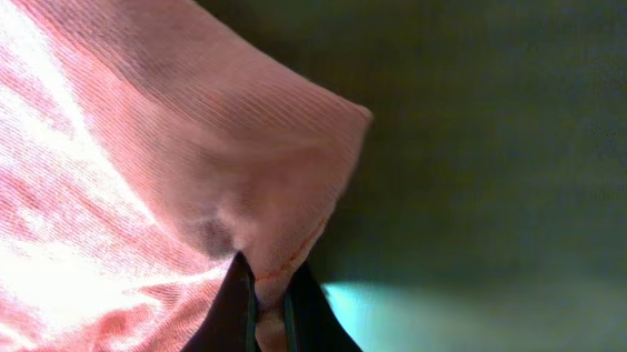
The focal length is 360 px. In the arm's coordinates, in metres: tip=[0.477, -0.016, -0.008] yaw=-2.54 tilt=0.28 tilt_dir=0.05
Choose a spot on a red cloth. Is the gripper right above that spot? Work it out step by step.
Red cloth: pixel (131, 152)
Spot straight below the gripper: (267, 282)
Error right in the picture: about -0.033 m
Error up in the picture: about 0.035 m
Picture right, in the arm's axes = (cos(yaw), sin(yaw)) = (cos(-2.54), sin(-2.54)) = (-0.824, -0.566)
Picture up, in the arm's axes = (-sin(yaw), cos(yaw)) = (0.566, -0.824)
Move = error right * picture right + error up * picture up = -0.033 * (-0.824, -0.566) + 0.035 * (0.566, -0.824) = (0.047, -0.010) m
New position = tip + move = (0.477, -0.016) + (0.047, -0.010) = (0.524, -0.026) m
Distance to move = sqrt(0.047^2 + (-0.010)^2) = 0.048 m
Lined up (within 0.02 m)? 0.048 >= 0.02, so no
